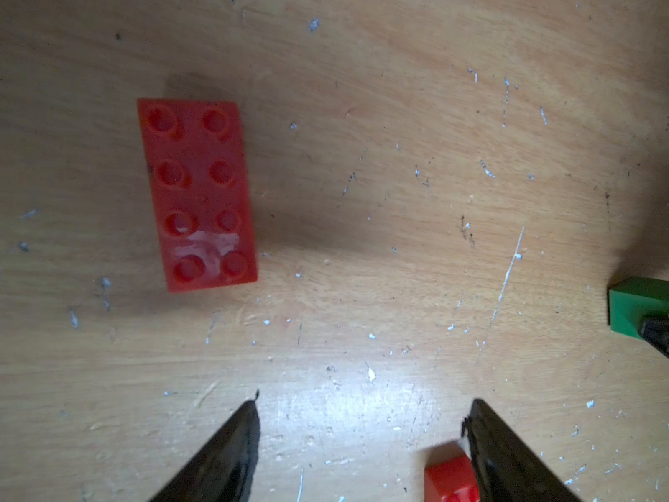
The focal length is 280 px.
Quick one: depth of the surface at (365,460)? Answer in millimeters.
Roughly 162 mm.

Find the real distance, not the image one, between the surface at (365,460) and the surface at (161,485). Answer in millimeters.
Close to 102 mm.

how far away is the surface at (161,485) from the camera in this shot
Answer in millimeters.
I'd say 137 mm.

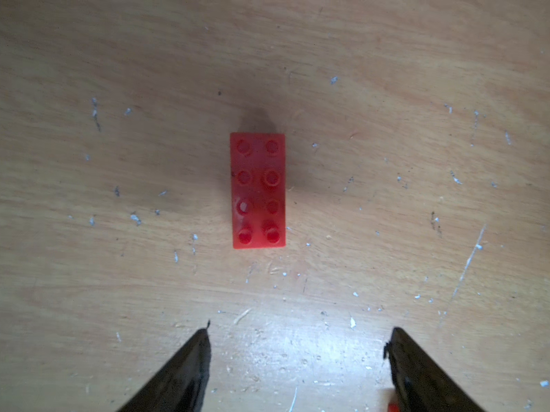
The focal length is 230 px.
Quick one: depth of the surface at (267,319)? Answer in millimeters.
Roughly 166 mm.

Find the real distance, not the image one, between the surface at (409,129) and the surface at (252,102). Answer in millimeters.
Close to 112 mm.

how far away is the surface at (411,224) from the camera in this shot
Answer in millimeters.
I'd say 166 mm.

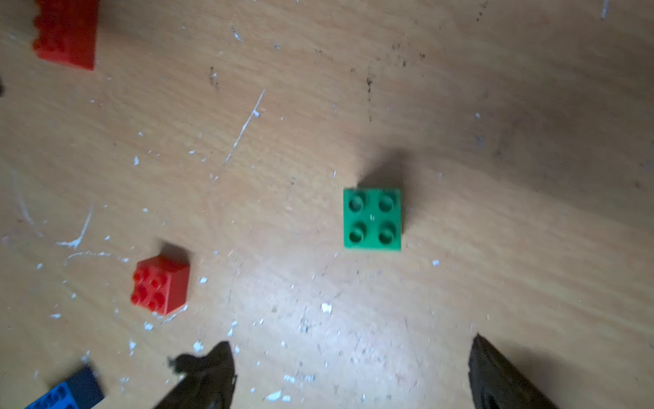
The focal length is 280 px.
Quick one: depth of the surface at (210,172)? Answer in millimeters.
Roughly 221 mm.

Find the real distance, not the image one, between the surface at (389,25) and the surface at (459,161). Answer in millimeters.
Close to 93 mm.

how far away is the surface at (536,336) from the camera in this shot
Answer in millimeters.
I'd say 165 mm.

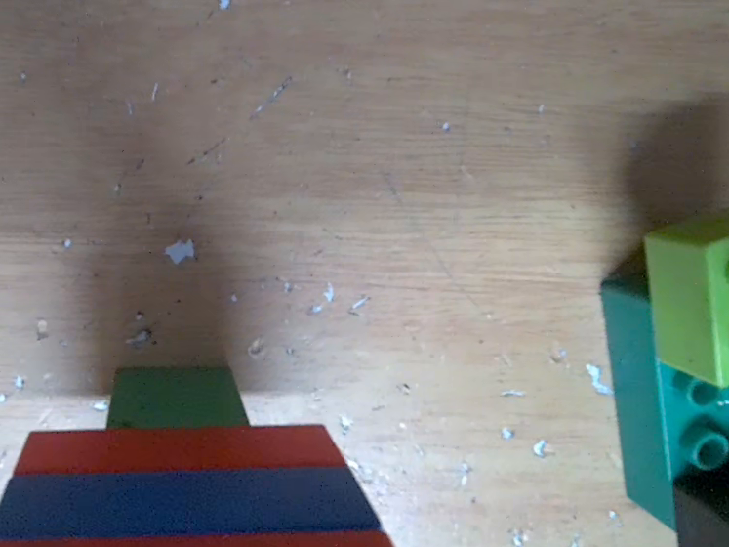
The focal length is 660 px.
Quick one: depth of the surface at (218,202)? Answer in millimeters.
Roughly 164 mm.

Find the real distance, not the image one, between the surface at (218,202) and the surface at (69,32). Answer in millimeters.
Close to 52 mm.

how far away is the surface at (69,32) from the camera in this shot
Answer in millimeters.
I'd say 146 mm.

